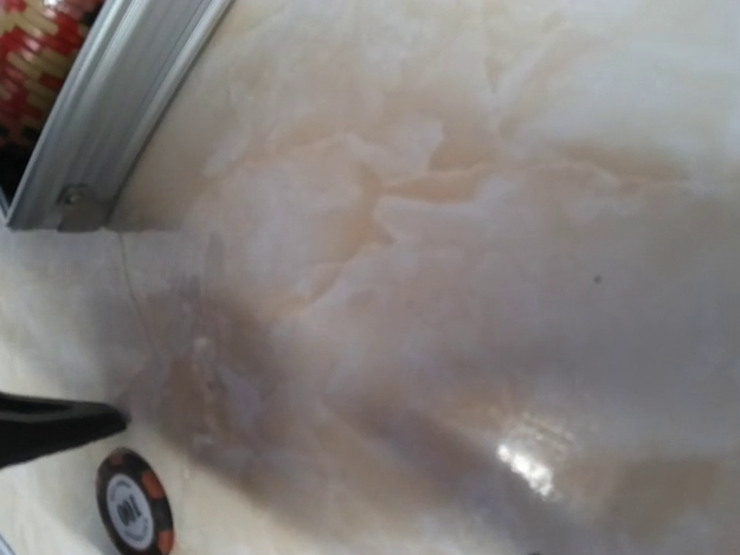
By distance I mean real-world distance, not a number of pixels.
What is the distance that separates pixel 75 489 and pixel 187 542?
6.7 centimetres

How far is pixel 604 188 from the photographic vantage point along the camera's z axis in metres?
0.104

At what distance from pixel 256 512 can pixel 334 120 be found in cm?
10.4

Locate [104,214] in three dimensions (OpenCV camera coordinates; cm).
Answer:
(-8.4, -2.0, 18.2)

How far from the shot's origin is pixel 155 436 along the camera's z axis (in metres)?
0.178

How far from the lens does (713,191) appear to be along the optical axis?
94 mm

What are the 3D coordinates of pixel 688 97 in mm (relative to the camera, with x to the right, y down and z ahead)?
(55, -31, 95)

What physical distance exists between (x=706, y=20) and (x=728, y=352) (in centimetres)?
5.7

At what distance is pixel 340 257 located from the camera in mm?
136

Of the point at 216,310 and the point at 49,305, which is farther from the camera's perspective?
the point at 49,305

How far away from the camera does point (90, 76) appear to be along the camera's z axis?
138mm

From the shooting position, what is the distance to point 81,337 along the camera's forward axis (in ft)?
0.652

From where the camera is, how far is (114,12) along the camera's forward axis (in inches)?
5.09

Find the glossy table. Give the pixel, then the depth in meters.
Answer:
(487, 232), 0.117 meters

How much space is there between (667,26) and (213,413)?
0.468 feet

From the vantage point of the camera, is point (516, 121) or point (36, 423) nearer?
point (516, 121)

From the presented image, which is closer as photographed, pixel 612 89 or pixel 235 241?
pixel 612 89

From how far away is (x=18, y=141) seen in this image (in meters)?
0.155
